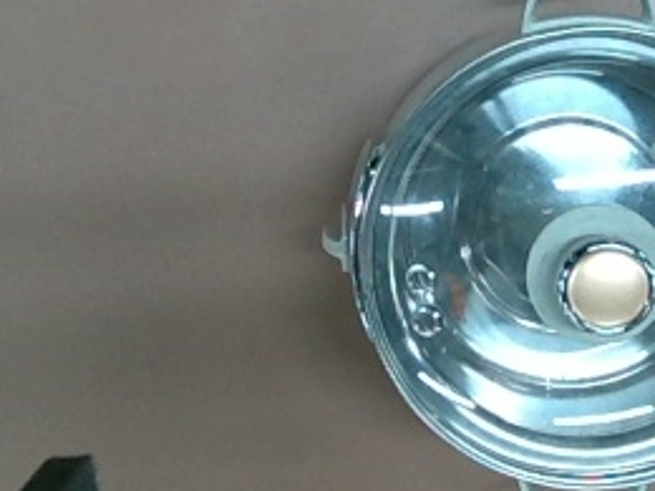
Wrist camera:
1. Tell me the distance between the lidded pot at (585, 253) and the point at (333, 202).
~22.6 centimetres.
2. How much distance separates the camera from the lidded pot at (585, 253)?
~44.7 centimetres.
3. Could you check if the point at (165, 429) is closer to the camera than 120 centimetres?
Yes.
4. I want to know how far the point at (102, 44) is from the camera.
~63.6 centimetres.
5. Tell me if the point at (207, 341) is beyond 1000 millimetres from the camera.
No.
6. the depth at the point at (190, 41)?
~62.9 centimetres.
